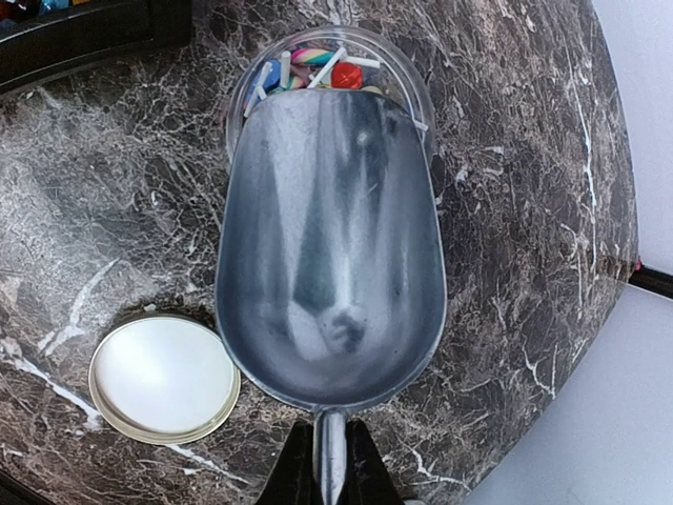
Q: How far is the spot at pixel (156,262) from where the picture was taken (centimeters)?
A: 16.7 centimeters
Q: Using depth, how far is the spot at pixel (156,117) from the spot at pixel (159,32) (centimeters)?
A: 5.1 centimeters
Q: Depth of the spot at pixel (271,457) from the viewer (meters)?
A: 0.227 meters
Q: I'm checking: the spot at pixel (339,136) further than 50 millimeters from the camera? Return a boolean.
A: True
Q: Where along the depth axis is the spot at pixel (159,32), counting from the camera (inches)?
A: 4.2 inches
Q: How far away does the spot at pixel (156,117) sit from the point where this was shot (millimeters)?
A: 150 millimeters
